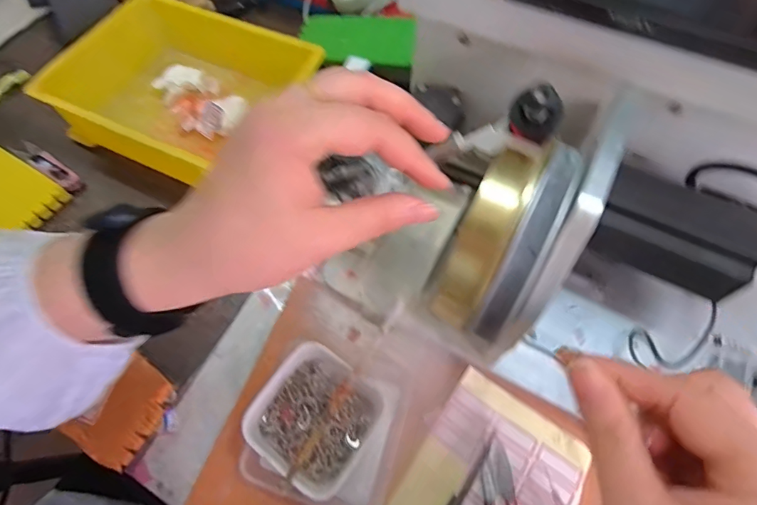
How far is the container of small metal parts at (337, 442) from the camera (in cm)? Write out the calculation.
Edges: (379, 381), (295, 490)
Real size ≈ 10.0 cm
Size in the image = √((379 − 295)² + (490 − 381)²) = 138 px
Focal length ≈ 470 px
Depth = focal length × real size / size in the image = 470 × 10.0 / 138 = 34.1 cm
